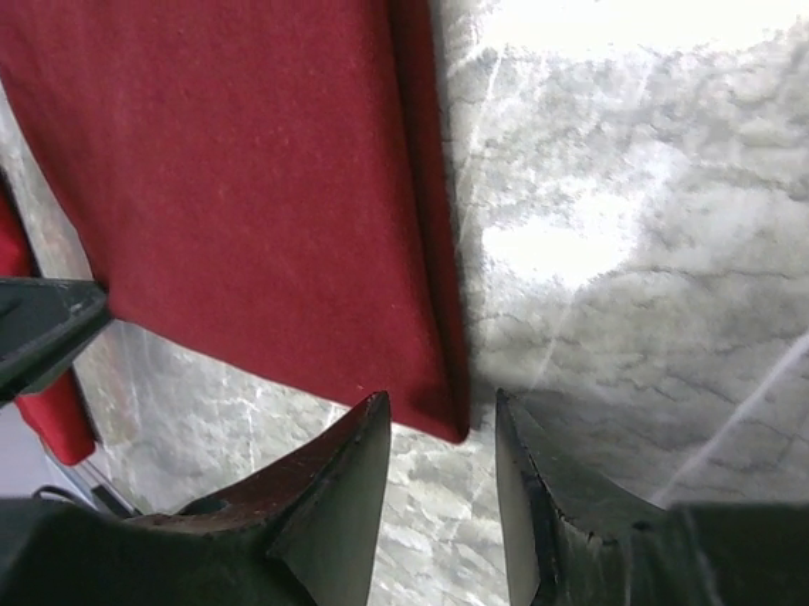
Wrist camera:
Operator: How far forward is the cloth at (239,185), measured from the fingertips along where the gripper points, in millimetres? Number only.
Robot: 71
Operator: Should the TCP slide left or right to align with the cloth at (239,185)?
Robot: left
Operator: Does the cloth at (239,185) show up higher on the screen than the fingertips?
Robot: yes
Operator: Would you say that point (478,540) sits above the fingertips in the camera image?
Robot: no
